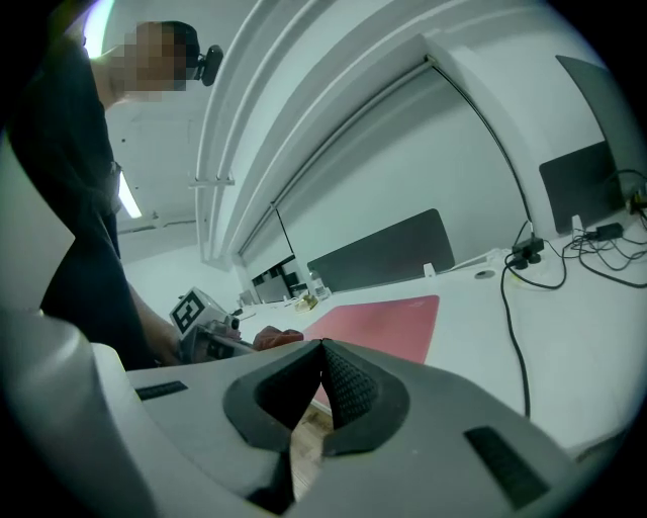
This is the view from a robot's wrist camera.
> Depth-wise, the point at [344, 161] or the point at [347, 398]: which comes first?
point at [347, 398]
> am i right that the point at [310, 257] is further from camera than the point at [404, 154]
Yes
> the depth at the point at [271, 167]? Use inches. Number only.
44.7
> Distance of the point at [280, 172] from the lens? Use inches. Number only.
45.4
